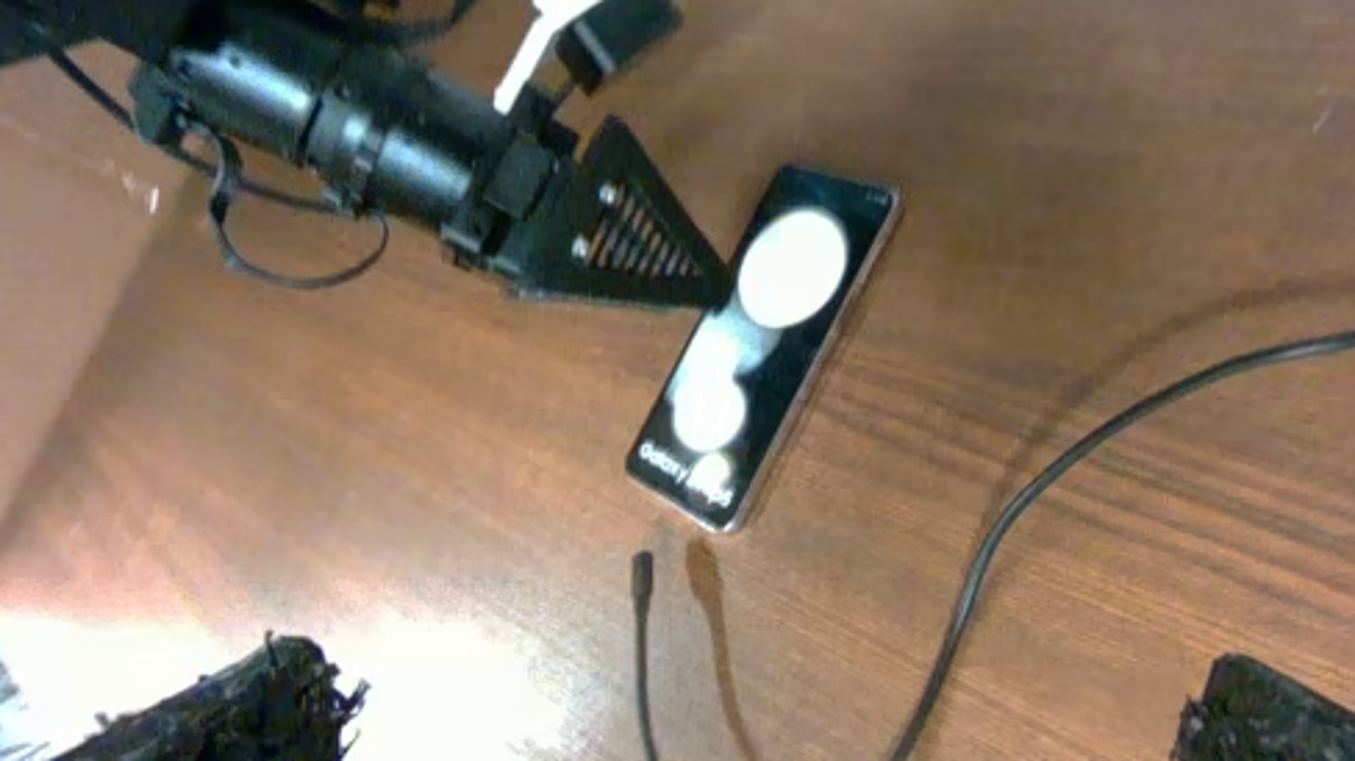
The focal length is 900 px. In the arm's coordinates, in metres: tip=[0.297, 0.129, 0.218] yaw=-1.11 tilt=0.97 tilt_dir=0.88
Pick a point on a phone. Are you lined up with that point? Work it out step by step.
Phone: pixel (728, 406)
Spot straight below the gripper: (1152, 747)
Offset right in the image ≈ -0.152 m
Offset up in the image ≈ 0.138 m
Image right, in the arm's axes = (cos(yaw), sin(yaw)) = (cos(-1.11), sin(-1.11)) = (0.445, -0.896)
Image up, in the arm's axes = (-sin(yaw), cos(yaw)) = (0.896, 0.445)
Move = offset right × image right + offset up × image up = -0.152 × (0.445, -0.896) + 0.138 × (0.896, 0.445) = (0.056, 0.198) m
Target = tip + move = (0.297, 0.129) + (0.056, 0.198) = (0.353, 0.327) m
Length of the move = √(0.056² + 0.198²) = 0.206 m
Lined up (within 0.02 m)? 0.206 ≥ 0.02, so no
